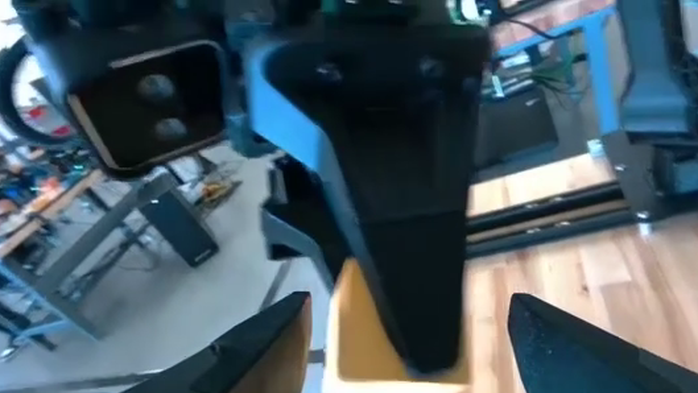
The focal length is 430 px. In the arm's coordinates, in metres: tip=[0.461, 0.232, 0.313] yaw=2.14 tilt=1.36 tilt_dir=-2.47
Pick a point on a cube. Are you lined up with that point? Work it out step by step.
Cube: at (351, 358)
Going straight down, the gripper lands at: (418, 314)
Error right in the picture ≈ -0.012 m
Error up in the picture ≈ -0.019 m
Picture right, in the arm's axes = (cos(yaw), sin(yaw)) = (cos(2.14), sin(2.14)) = (-0.539, 0.842)
Picture up, in the arm's axes = (-sin(yaw), cos(yaw)) = (-0.842, -0.539)
Move = error right * picture right + error up * picture up = -0.012 * (-0.539, 0.842) + (-0.019) * (-0.842, -0.539) = (0.022, 0.000) m
New position = tip + move = (0.461, 0.232) + (0.022, 0.000) = (0.483, 0.232) m
Distance to move = sqrt(0.022^2 + 0.000^2) = 0.022 m
Lined up (within 0.02 m)? 0.022 >= 0.02, so no
